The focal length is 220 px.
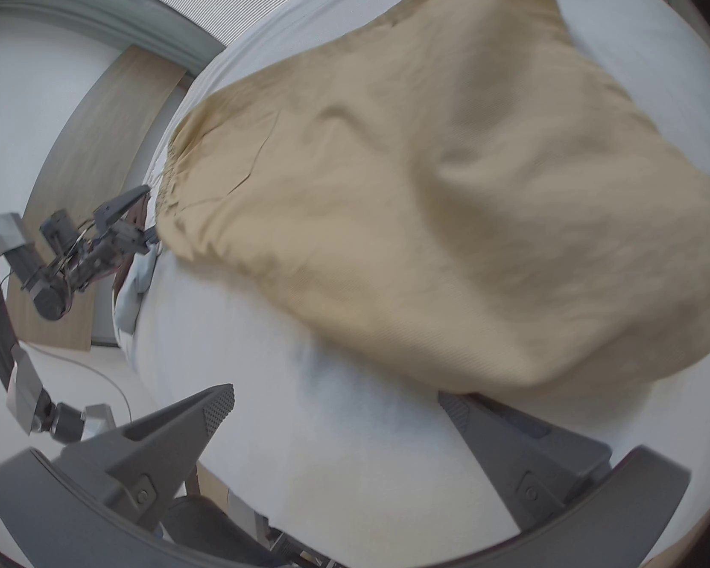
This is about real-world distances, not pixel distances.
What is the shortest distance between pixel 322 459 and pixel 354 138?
200 millimetres

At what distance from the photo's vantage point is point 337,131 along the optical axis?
137mm

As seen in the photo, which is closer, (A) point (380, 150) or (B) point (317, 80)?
(A) point (380, 150)

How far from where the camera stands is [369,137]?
0.12 metres

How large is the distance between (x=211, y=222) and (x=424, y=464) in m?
0.20

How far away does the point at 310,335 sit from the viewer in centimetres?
12.6

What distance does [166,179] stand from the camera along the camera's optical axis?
24.1cm

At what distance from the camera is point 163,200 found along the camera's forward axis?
9.31 inches

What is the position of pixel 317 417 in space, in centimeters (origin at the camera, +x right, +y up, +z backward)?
(-2.1, -7.6, -11.4)

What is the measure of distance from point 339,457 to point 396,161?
166mm

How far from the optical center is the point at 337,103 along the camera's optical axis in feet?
0.45

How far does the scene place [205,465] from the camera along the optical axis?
170mm

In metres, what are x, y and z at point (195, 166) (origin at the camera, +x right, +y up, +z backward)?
(-0.206, 0.154, -0.222)

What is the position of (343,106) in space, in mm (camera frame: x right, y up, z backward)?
(-6, 131, -136)

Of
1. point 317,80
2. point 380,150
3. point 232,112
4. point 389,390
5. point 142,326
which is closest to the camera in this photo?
point 389,390

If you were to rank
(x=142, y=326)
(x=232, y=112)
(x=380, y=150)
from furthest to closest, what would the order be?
1. (x=142, y=326)
2. (x=232, y=112)
3. (x=380, y=150)

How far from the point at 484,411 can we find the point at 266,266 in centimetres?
11.4

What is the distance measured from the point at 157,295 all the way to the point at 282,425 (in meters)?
0.34

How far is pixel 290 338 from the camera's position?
5.27 inches

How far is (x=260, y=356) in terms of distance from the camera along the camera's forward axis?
0.478 ft

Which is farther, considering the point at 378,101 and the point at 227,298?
the point at 227,298

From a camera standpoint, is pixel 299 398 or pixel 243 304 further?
pixel 243 304

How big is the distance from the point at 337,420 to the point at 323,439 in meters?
0.02
